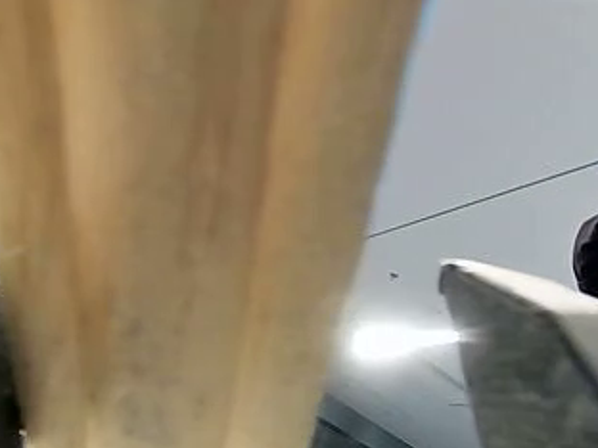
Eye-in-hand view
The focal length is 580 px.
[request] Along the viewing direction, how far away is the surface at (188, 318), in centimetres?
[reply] 6.9 centimetres
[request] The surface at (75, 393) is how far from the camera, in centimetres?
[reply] 7.3 centimetres
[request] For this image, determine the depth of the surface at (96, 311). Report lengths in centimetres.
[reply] 6.6 centimetres
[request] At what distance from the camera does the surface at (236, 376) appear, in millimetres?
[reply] 75 millimetres
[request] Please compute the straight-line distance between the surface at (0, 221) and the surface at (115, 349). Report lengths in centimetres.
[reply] 2.0 centimetres
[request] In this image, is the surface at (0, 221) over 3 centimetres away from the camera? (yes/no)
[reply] yes
